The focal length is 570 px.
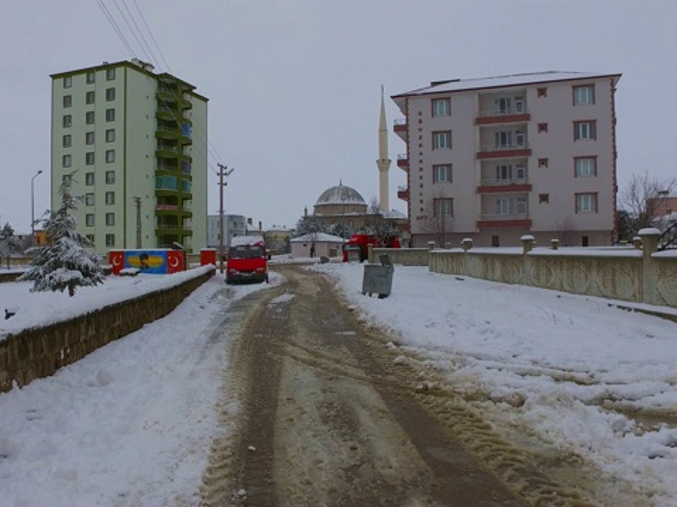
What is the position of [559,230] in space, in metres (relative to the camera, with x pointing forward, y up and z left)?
(49.37, 1.96, -18.54)

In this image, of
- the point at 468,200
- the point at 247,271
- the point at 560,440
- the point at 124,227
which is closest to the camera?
the point at 560,440

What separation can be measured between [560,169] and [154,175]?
45.9 m

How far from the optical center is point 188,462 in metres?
4.71

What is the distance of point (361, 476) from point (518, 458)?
140cm

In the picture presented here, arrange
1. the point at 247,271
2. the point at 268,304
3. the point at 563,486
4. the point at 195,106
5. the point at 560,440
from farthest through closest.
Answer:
the point at 195,106
the point at 247,271
the point at 268,304
the point at 560,440
the point at 563,486

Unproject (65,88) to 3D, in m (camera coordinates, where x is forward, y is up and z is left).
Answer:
(67.21, 20.19, 33.26)

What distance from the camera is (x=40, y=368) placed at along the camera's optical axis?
6.88 meters

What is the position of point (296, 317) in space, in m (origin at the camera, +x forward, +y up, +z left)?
(15.25, -1.73, 1.13)

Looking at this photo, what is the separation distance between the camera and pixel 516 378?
25.3 ft

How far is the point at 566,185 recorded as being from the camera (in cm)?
4964

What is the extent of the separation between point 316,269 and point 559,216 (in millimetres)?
21760

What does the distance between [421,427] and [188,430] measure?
7.65 ft

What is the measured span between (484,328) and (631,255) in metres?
4.78

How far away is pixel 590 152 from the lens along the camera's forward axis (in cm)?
4926

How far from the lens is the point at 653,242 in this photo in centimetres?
1281

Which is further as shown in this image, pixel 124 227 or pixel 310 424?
pixel 124 227

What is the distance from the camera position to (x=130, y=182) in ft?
215

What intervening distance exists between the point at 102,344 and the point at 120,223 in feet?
196

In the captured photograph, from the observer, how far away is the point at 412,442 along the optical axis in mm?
5312

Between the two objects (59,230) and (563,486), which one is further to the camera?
(59,230)

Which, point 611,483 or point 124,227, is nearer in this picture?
point 611,483

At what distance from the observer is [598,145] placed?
48986mm
